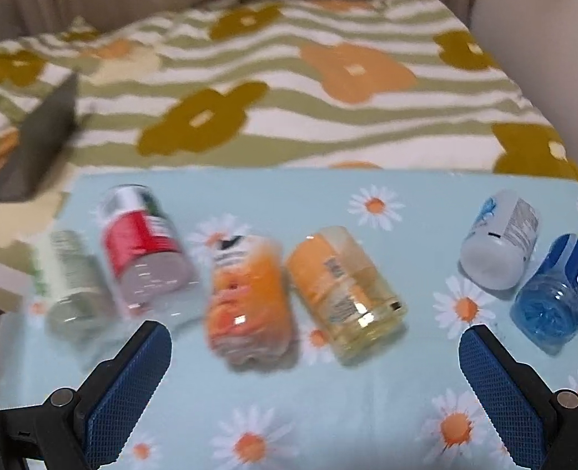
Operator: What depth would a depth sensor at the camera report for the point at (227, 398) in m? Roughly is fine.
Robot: 0.24
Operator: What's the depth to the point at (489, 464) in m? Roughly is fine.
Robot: 0.18
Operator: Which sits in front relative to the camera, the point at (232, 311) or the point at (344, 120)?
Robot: point at (232, 311)
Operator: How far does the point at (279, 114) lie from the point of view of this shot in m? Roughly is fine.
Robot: 0.65
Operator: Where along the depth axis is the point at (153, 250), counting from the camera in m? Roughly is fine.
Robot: 0.25
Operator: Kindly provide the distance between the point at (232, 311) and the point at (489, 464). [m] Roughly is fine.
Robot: 0.23
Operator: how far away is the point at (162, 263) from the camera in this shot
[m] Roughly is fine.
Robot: 0.25
